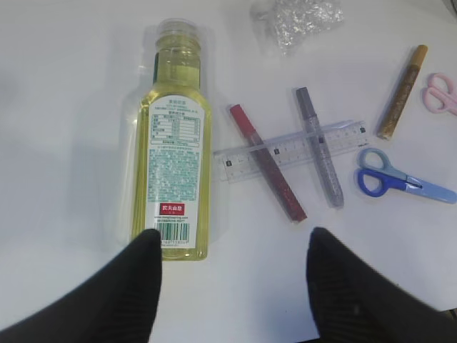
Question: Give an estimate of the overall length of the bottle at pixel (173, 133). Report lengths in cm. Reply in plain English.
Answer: Looks like 20.2 centimetres.

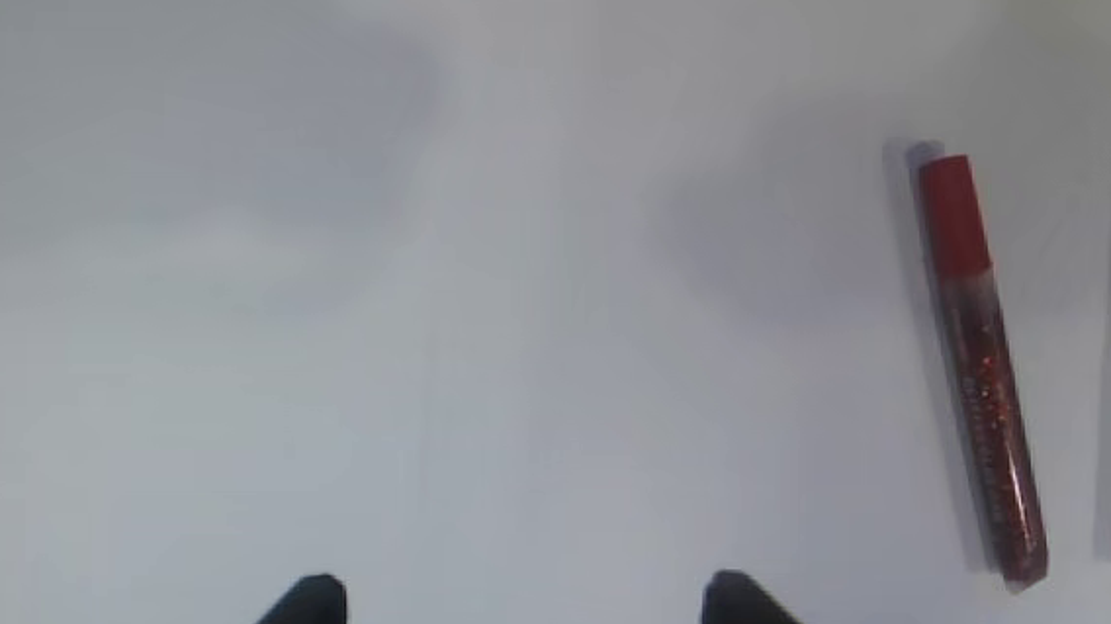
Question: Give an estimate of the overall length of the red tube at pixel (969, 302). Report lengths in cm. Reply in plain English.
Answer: Looks like 12.7 centimetres.

